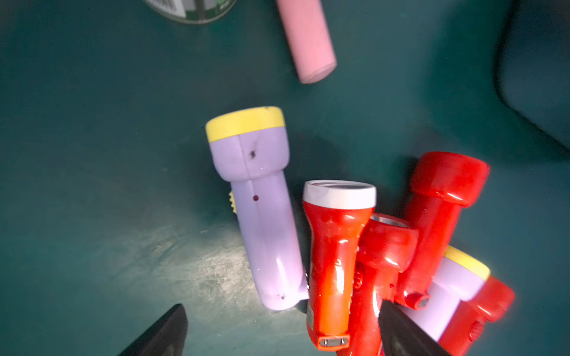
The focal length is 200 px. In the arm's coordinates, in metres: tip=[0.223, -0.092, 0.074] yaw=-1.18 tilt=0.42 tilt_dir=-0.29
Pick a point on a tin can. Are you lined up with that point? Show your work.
Tin can: pixel (188, 11)
Going straight down, the gripper lands at: (269, 271)
Error right in the image ≈ -0.039 m
Error up in the image ≈ 0.138 m
Image right, in the arm's axes = (cos(yaw), sin(yaw)) = (cos(-1.18), sin(-1.18)) = (0.381, -0.925)
Image up, in the arm's axes = (-sin(yaw), cos(yaw)) = (0.925, 0.381)
Move = error right · image right + error up · image up = -0.039 · (0.381, -0.925) + 0.138 · (0.925, 0.381) = (0.113, 0.089) m
Target = tip + move = (0.223, -0.092) + (0.113, 0.089) = (0.336, -0.003) m
Length of the move = √(0.113² + 0.089²) = 0.144 m
Lined up (within 0.02 m)? 0.144 ≥ 0.02, so no
